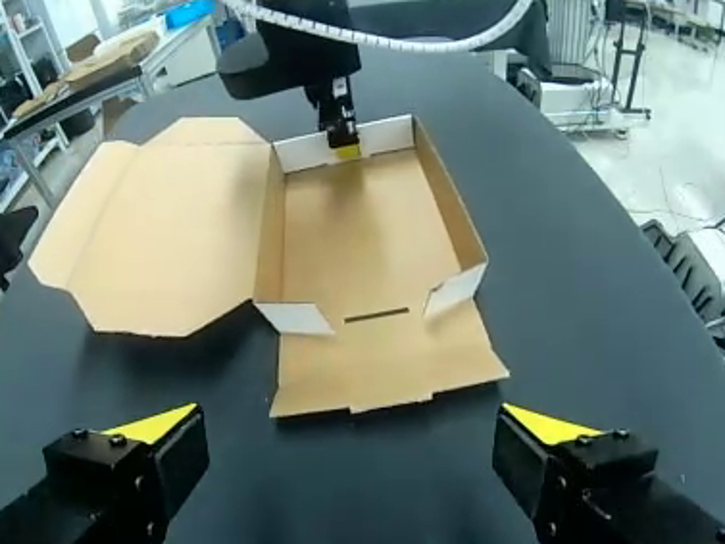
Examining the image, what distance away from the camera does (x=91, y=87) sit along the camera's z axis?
1098mm

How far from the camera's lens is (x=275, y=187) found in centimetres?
35.8

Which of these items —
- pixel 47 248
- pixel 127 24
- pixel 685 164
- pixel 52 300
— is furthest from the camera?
pixel 127 24

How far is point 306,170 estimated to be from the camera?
413 mm

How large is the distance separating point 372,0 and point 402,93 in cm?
80.3

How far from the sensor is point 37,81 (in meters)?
2.209

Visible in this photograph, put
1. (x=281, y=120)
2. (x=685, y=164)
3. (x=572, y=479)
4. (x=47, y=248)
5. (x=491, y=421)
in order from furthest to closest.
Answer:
(x=685, y=164), (x=281, y=120), (x=47, y=248), (x=491, y=421), (x=572, y=479)

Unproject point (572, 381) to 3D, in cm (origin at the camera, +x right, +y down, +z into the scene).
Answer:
(13.5, 7.0, 22.8)

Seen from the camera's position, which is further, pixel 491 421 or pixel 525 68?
pixel 525 68

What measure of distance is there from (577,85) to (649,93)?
122.5 cm

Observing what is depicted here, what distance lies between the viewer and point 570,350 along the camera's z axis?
0.243m

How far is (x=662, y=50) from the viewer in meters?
2.736

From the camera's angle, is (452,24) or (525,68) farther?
(525,68)

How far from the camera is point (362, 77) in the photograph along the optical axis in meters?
0.590

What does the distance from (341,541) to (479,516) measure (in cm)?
7.6

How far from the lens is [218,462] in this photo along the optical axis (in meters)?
0.222

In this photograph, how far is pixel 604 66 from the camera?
1699 mm

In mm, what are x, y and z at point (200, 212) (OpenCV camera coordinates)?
(-126, -47, 297)

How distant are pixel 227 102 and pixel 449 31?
2.752 ft

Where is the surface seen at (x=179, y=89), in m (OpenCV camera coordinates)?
(-0.378, -0.383, 0.721)

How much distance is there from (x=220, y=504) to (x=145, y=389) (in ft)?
0.364

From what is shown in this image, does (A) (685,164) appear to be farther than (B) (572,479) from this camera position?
Yes

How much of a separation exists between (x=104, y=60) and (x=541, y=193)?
154.4 centimetres
